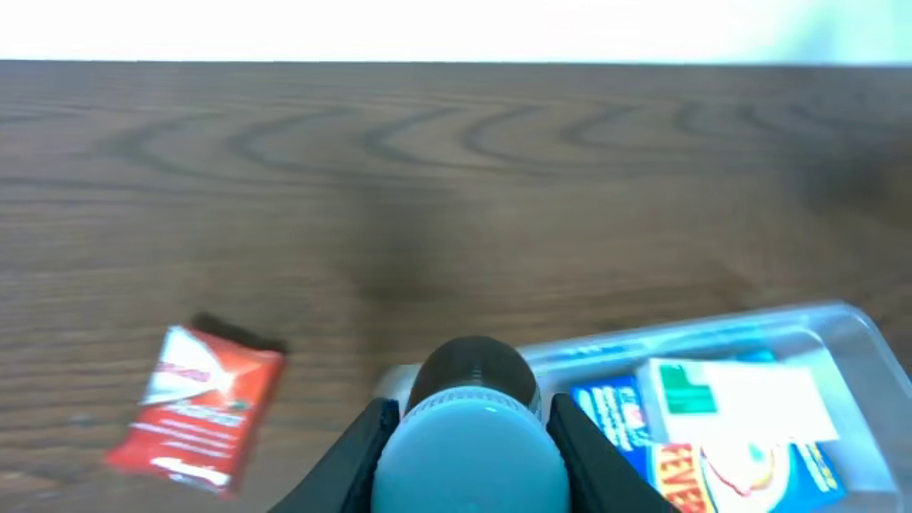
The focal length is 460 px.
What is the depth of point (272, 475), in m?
0.287
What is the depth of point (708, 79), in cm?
53.1
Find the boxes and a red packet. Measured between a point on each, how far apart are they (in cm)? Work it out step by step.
Boxes: at (727, 403), depth ≈ 29.4 cm
Red packet: at (200, 402), depth ≈ 26.6 cm
Difference across the image ≈ 32.2 cm
Depth difference = 29.4 - 26.6 = 2.8 cm
Total distance = √(difference across the image² + depth difference²) = √(32.2² + 2.8²) = 32.3 cm
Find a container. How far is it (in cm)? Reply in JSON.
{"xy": [859, 327], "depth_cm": 29.0}
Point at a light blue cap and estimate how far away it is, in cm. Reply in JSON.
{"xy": [470, 449], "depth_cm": 7.0}
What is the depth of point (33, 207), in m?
0.340
